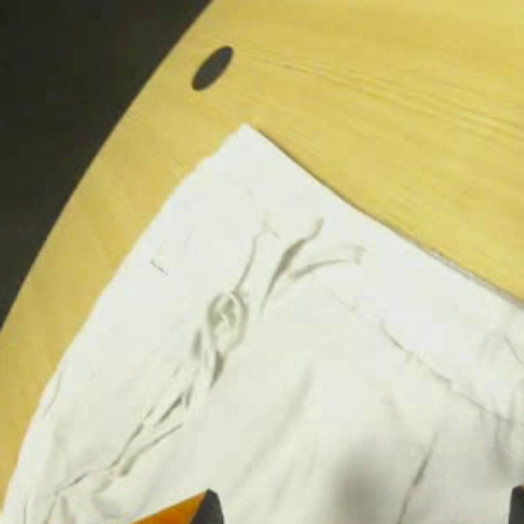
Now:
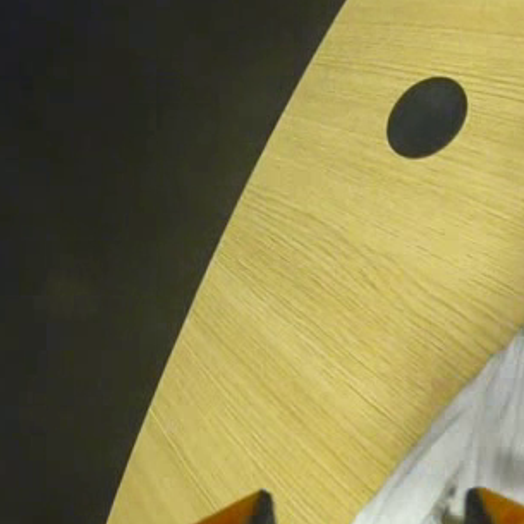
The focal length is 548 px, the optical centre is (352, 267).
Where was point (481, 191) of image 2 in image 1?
[218, 105]
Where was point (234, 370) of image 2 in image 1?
[84, 224]
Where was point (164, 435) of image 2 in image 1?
[38, 277]
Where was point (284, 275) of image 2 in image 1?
[123, 164]
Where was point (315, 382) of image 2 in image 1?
[117, 220]
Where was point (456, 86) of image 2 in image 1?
[234, 50]
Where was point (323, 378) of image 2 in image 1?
[121, 217]
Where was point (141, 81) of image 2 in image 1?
[65, 41]
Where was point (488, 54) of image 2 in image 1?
[256, 30]
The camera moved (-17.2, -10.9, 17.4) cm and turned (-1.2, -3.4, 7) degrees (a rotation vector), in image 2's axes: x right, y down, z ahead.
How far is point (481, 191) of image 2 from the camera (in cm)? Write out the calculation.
Same point in image 1: (218, 105)
Lens distortion: too large to triangulate
Depth ≈ 26.8 cm
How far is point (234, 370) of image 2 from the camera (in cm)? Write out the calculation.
Same point in image 1: (84, 224)
Lens distortion: too large to triangulate
Depth ≈ 36.1 cm
